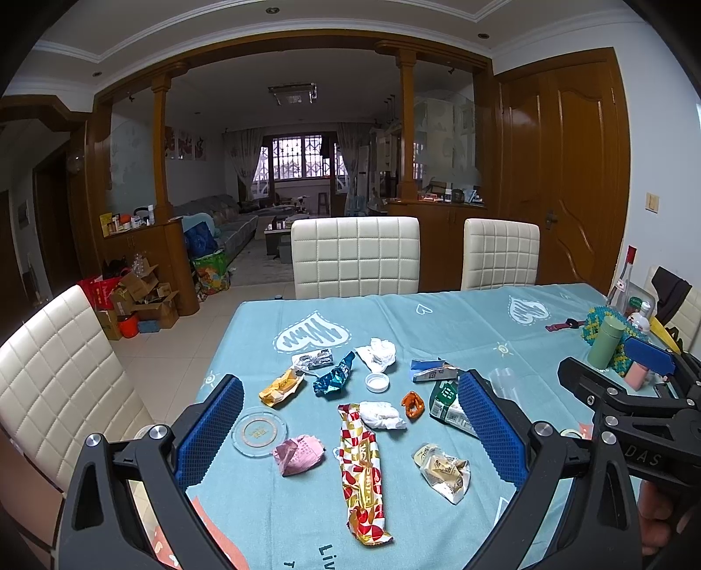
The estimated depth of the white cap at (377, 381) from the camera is 44.9 centimetres.
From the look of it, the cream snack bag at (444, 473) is 26.4 centimetres from the camera.
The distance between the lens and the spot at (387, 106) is 387.9 centimetres.
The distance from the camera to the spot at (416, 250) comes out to 81.8 centimetres.
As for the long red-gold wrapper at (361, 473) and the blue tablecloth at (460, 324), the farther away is the blue tablecloth.
